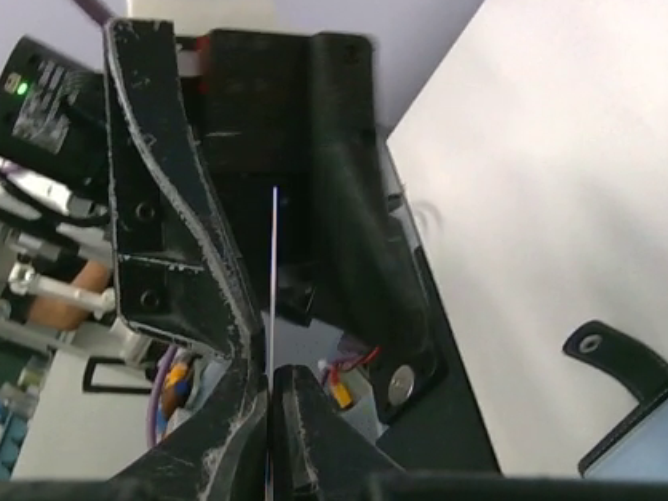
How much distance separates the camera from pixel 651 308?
30.4cm

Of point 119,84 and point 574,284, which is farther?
point 574,284

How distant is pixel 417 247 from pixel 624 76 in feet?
0.64

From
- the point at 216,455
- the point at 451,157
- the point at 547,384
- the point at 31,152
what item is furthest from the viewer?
the point at 451,157

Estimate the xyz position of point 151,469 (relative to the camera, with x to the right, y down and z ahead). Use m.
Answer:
(-0.023, 0.027, 0.075)

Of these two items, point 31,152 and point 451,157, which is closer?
point 31,152

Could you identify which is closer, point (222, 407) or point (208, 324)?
point (222, 407)

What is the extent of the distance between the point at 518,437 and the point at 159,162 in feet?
0.83

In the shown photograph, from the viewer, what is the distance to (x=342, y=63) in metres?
0.22

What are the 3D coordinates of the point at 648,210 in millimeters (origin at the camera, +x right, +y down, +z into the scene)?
(159, -20, 333)

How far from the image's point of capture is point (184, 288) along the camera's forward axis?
0.646 ft

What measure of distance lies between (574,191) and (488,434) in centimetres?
15.2

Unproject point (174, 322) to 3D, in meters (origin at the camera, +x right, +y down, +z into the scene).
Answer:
(-0.051, 0.023, 0.196)

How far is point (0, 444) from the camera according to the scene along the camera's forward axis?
9.014ft

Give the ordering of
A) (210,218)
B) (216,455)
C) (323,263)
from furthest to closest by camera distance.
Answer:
1. (323,263)
2. (210,218)
3. (216,455)

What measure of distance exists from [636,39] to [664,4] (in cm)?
2.2

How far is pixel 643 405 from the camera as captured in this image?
279 millimetres

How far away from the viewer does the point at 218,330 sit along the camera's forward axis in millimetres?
174

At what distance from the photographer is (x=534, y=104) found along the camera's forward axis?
0.47 metres

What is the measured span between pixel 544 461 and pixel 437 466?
0.08 metres

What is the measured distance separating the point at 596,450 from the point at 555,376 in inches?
2.04

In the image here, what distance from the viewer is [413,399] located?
43.8 cm

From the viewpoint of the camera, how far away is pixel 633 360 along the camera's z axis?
28.7cm
